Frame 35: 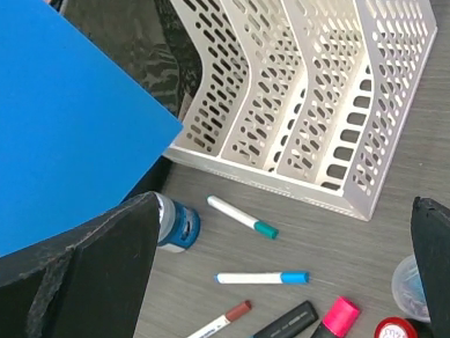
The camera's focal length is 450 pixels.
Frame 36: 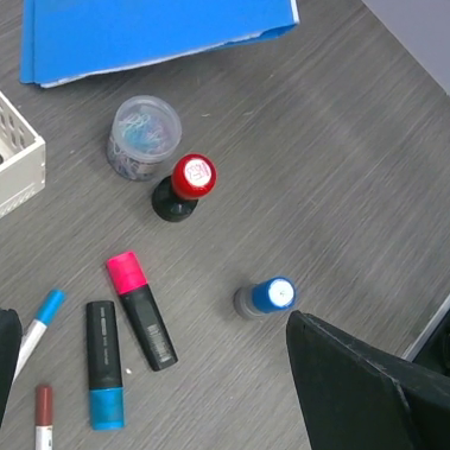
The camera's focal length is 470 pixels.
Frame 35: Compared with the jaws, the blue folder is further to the left in the image.
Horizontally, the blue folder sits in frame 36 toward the left.
